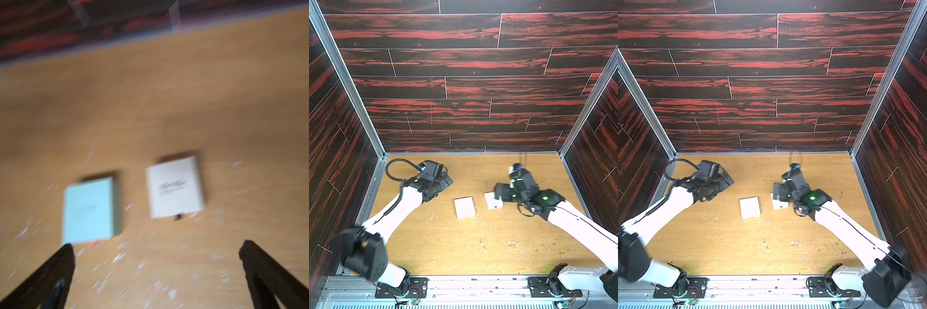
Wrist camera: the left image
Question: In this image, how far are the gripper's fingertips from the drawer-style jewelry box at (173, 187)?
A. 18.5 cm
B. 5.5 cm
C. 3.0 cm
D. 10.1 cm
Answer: A.

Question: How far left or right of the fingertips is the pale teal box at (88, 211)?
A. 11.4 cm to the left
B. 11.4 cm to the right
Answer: A.

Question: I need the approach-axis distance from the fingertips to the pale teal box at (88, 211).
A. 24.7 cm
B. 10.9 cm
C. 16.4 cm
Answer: C.

